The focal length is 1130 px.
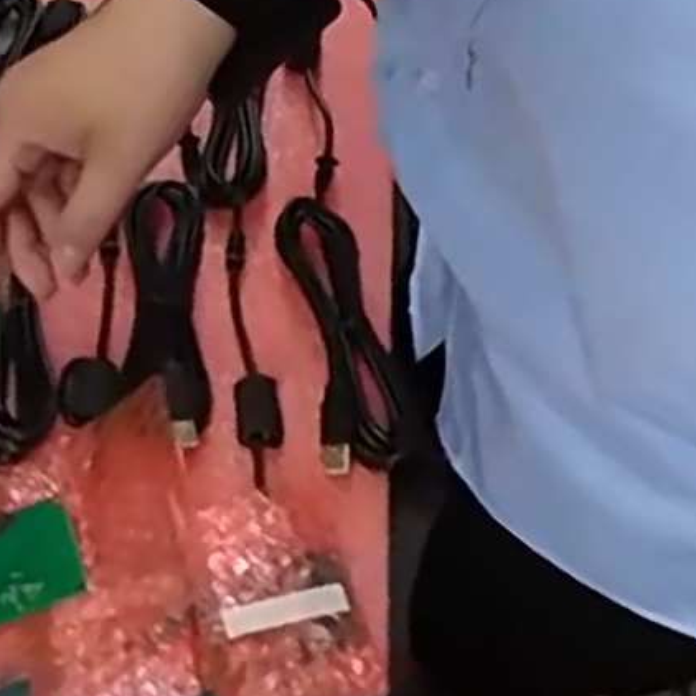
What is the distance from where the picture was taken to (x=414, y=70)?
0.35 meters

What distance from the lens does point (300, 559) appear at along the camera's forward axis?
0.51 metres

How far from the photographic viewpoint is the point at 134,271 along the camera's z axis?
57.1 cm

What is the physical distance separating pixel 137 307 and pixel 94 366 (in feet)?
0.13

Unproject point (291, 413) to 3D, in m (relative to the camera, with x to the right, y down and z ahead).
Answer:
(-0.029, 0.032, 0.560)

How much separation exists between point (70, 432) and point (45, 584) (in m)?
0.07

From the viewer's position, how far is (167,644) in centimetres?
48.8

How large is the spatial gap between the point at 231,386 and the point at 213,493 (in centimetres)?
5.4

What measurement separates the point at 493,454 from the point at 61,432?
0.20 m

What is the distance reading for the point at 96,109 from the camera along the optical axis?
0.42m

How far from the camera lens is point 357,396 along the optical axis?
56.1cm

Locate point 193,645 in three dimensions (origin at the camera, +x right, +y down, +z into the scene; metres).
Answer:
(-0.067, 0.126, 0.490)

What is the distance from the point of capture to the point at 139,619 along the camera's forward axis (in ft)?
1.60

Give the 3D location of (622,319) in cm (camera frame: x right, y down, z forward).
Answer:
(6.3, -0.7, 26.9)

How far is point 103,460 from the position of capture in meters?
0.50

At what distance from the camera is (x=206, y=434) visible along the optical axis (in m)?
0.55
